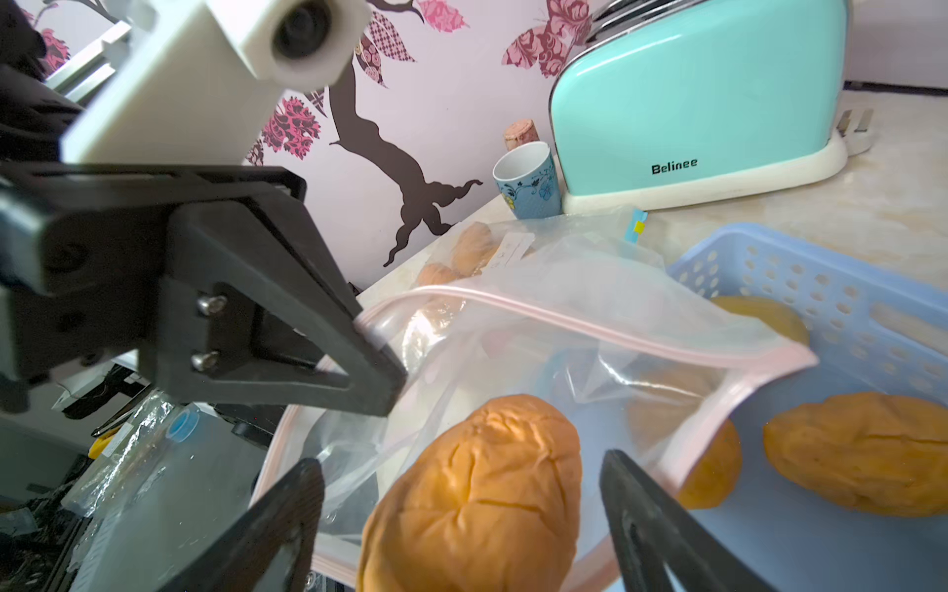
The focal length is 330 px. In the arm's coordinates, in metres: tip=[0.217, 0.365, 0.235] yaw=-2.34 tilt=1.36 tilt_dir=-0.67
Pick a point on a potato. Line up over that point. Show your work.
Potato: pixel (472, 507)
Going straight down, the gripper lands at: (464, 474)
Offset right in the picture ≈ 0.003 m
Offset up in the picture ≈ -0.009 m
Picture right, in the arm's axes = (cos(yaw), sin(yaw)) = (cos(-2.34), sin(-2.34)) = (-0.696, -0.718)
Picture up, in the arm's axes = (-sin(yaw), cos(yaw)) = (0.718, -0.696)
Move = offset right · picture right + offset up · picture up = 0.003 · (-0.696, -0.718) + (-0.009) · (0.718, -0.696) = (-0.009, 0.004) m
Goal = tip + move = (0.217, 0.365) + (-0.009, 0.004) = (0.208, 0.369) m
Length of the move = √((-0.009)² + 0.004²) = 0.010 m
Lined up already (within 0.02 m)? 0.010 < 0.02, so yes
